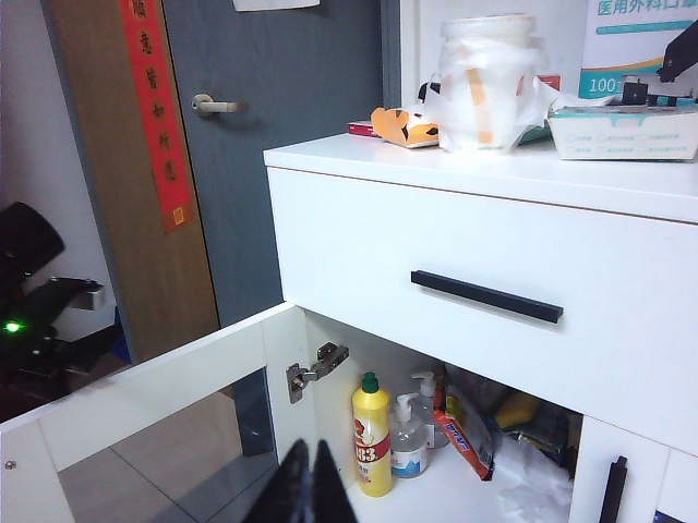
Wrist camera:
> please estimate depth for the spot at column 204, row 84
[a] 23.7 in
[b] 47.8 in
b
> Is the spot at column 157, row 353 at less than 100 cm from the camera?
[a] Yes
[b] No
b
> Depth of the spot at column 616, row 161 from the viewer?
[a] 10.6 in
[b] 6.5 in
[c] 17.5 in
c
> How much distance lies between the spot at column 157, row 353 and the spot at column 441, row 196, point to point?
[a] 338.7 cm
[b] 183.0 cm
b
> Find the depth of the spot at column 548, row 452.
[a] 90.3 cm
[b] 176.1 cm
a
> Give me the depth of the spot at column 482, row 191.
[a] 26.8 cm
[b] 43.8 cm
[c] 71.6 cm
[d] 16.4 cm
b
